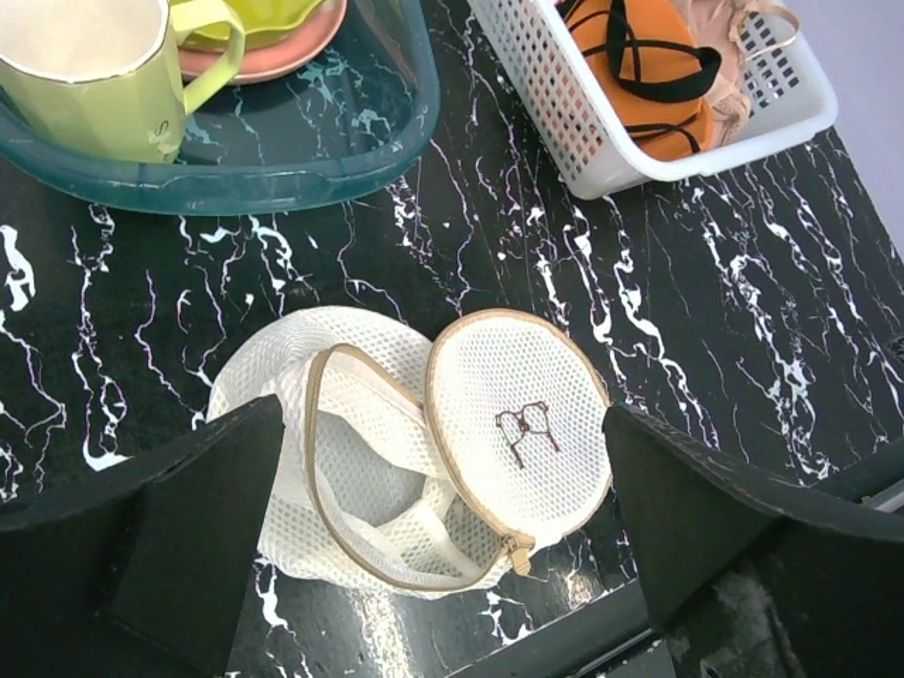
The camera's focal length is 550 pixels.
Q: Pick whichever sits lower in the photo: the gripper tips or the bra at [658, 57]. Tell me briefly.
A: The gripper tips are lower in the photo.
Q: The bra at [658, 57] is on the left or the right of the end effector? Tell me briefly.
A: The side of the gripper that the bra at [658, 57] is on is the right.
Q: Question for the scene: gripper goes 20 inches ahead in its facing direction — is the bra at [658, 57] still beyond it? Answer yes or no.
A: no
